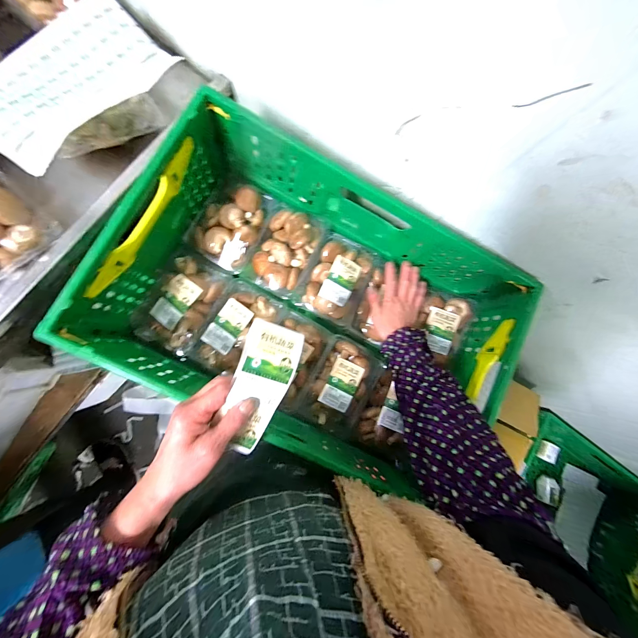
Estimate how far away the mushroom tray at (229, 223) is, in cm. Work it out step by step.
Endpoints: (257, 189), (208, 259)
Real span ≈ 16.7 cm
Span in the image = √((257 - 208)² + (259 - 189)²) = 85 px
Focal length ≈ 280 px
Distance from the camera = focal length × real span / span in the image = 280 × 16.7 / 85 = 55.0 cm
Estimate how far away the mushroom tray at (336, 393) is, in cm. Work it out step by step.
Endpoints: (361, 348), (319, 427)
Real span ≈ 17.5 cm
Span in the image = √((361 - 319)² + (427 - 348)²) = 89 px
Distance from the camera = focal length × real span / span in the image = 280 × 17.5 / 89 = 55.1 cm
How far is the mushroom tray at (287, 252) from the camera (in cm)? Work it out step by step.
Endpoints: (303, 212), (264, 289)
Real span ≈ 16.8 cm
Span in the image = √((303 - 264)² + (289 - 212)²) = 86 px
Distance from the camera = focal length × real span / span in the image = 280 × 16.8 / 86 = 54.7 cm
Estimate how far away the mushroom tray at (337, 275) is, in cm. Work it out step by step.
Endpoints: (354, 242), (320, 317)
Real span ≈ 16.5 cm
Span in the image = √((354 - 320)² + (317 - 242)²) = 82 px
Distance from the camera = focal length × real span / span in the image = 280 × 16.5 / 82 = 56.3 cm
